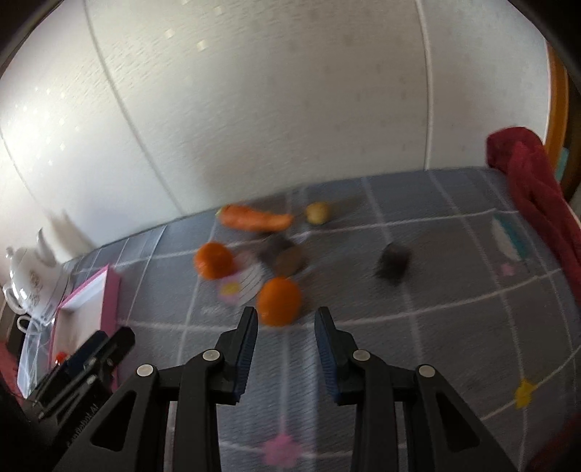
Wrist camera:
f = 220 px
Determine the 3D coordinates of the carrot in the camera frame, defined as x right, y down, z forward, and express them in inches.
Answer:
-2.3, -1.7, 10.3
